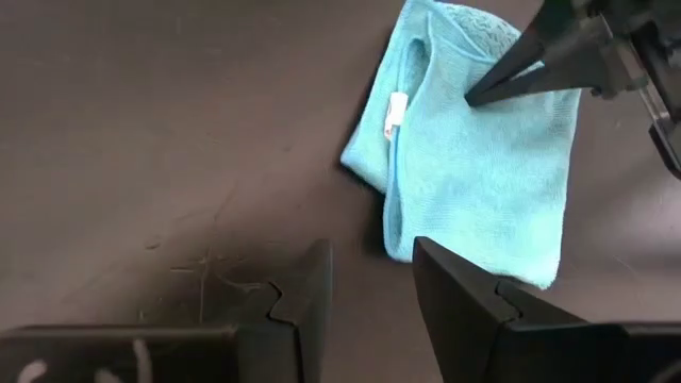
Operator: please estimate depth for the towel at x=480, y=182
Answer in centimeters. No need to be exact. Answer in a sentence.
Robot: In this image, the depth of the towel at x=480, y=182 is roughly 21 centimetres.
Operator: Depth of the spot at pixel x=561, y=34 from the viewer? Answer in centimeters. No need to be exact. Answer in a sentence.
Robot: From the viewpoint of this photo, the spot at pixel x=561, y=34 is 19 centimetres away.
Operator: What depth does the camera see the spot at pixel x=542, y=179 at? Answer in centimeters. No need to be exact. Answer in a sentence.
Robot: The camera is separated from the spot at pixel x=542, y=179 by 23 centimetres.
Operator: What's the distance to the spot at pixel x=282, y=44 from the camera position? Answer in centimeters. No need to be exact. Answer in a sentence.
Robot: In this image, the depth of the spot at pixel x=282, y=44 is roughly 20 centimetres.
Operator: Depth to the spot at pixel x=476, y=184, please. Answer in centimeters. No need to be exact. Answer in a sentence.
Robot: From where the picture was taken, the spot at pixel x=476, y=184 is about 21 centimetres away.
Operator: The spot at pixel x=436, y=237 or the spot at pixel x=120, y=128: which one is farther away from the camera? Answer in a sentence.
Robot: Between the spot at pixel x=120, y=128 and the spot at pixel x=436, y=237, the one that lies farther from the camera is the spot at pixel x=436, y=237.
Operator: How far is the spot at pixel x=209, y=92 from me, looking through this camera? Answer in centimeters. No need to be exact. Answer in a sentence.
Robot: In this image, the depth of the spot at pixel x=209, y=92 is roughly 18 centimetres.
